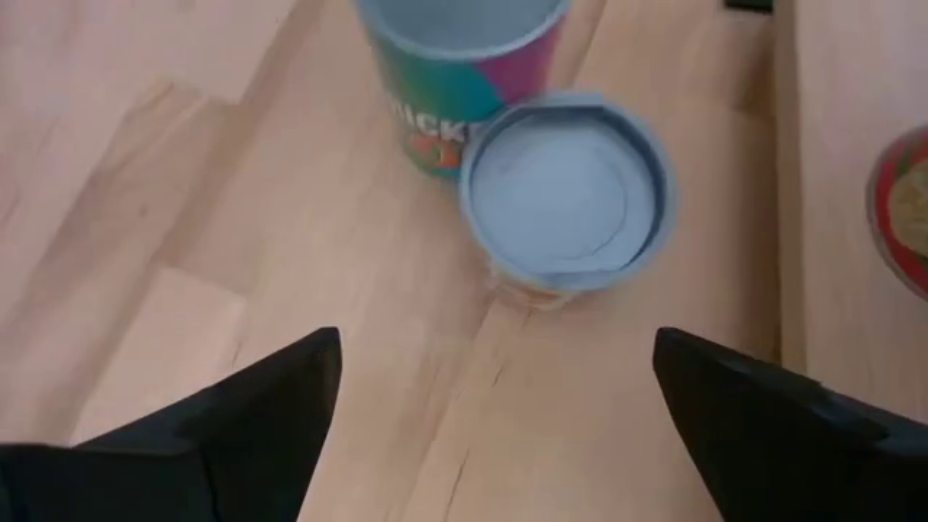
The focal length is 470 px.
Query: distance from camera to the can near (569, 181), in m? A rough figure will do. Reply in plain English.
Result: From where the picture was taken, the can near (569, 181) is about 0.14 m away.
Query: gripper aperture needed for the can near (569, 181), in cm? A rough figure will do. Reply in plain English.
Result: The real width of the can near (569, 181) is roughly 6 cm.
